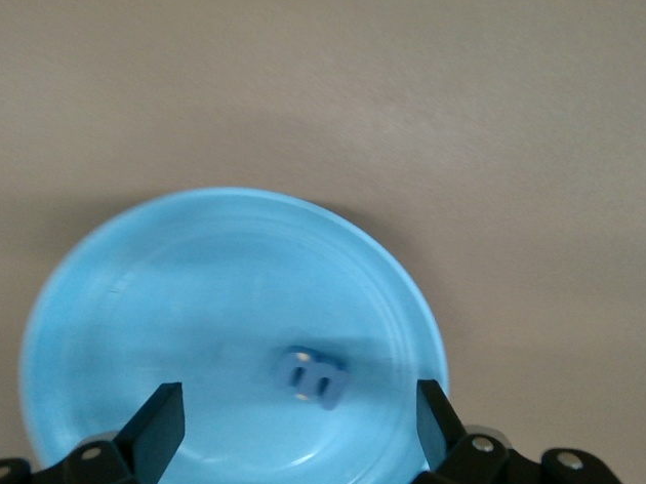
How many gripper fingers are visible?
There are two gripper fingers visible.
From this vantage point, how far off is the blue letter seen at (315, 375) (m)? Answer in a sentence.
The z-distance from the camera to the blue letter seen at (315, 375) is 0.195 m.
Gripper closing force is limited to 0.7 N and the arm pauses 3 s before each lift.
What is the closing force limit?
The closing force limit is 0.7 N.
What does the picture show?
A small blue letter-like piece lies in a light blue round dish on a plain beige surface, with two black gripper fingers at the bottom edge.
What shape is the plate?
The plate is round.
